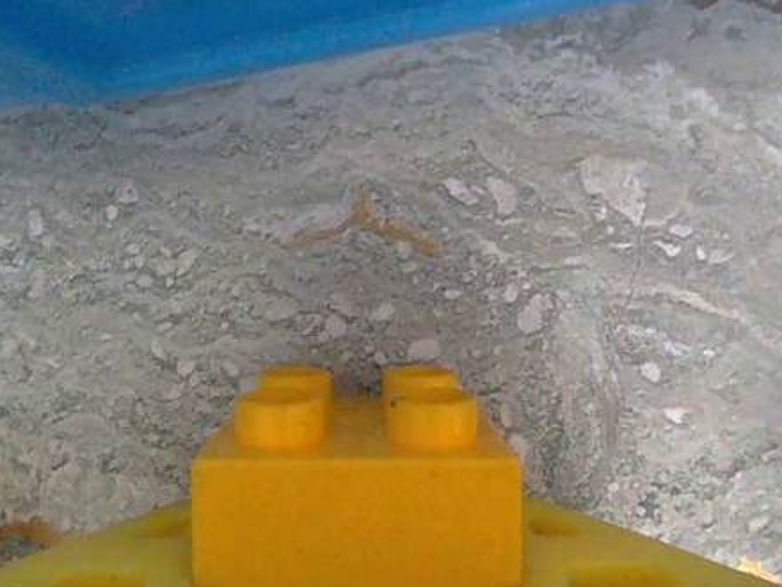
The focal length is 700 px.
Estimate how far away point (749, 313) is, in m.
0.10
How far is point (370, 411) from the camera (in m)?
0.09
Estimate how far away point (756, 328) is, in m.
0.10
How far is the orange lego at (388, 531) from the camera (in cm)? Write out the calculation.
Physical size ~ 3.1 cm
Edges: (192, 531), (523, 531)
Apparent size = 523 - 192 = 331 px
Distance from the camera = focal length * physical size / apparent size = 700 * 3.1 / 331 = 6.6 cm
